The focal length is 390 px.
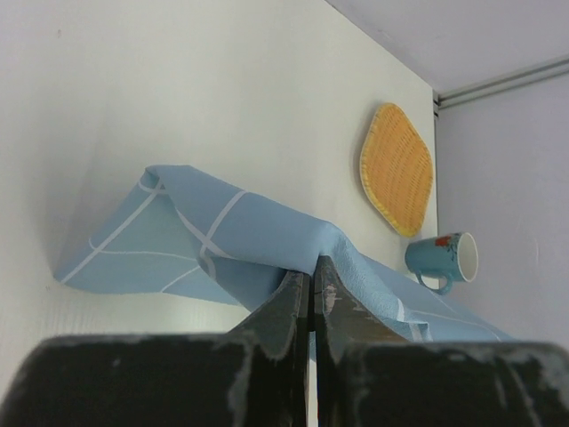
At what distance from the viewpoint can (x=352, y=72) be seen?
2.005ft

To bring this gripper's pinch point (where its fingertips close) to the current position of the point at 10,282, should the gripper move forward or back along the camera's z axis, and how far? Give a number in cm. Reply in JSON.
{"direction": "forward", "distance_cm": 14.2}

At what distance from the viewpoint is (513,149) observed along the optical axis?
29.90 inches

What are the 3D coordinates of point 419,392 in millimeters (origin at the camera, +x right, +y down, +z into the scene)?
(11, 14, 29)

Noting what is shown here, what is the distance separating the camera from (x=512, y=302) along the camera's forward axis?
0.723 meters

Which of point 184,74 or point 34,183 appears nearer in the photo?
point 34,183

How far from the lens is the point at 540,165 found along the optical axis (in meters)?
0.718

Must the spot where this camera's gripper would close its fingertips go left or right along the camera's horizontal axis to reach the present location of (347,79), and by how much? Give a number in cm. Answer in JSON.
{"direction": "right", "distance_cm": 8.8}

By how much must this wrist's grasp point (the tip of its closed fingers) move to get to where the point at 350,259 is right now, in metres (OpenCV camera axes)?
(0.016, 0.000, 0.007)

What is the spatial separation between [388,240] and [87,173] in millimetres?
462

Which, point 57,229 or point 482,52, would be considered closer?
point 57,229

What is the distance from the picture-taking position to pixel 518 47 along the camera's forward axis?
67.7cm

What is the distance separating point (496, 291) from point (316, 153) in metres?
0.507

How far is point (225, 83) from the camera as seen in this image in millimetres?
438

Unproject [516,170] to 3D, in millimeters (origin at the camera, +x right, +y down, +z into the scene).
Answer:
(480, -89, 750)

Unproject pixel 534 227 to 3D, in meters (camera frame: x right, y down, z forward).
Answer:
(0.492, 0.027, 0.710)

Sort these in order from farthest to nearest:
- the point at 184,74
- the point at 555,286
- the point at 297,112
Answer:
the point at 555,286, the point at 297,112, the point at 184,74

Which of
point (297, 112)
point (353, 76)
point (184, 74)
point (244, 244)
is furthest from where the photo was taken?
point (353, 76)

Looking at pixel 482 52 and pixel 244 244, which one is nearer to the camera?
pixel 244 244

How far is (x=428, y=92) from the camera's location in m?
0.799

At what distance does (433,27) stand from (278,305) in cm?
69.8

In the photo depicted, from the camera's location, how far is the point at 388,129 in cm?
63.8

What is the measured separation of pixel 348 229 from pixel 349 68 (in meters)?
0.258

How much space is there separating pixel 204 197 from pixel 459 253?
55.0 cm

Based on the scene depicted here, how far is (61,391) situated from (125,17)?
41.0 cm

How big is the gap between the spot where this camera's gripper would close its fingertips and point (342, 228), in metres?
0.412

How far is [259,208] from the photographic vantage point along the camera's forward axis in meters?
0.150
